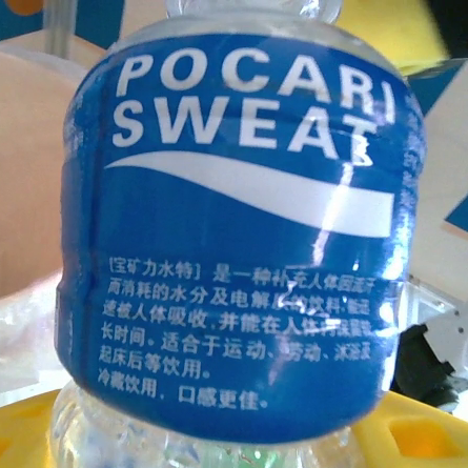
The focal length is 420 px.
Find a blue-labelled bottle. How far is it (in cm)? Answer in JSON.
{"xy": [245, 142], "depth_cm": 5.0}
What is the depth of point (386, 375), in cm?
6.2
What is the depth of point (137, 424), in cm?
5.8
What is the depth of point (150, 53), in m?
0.054
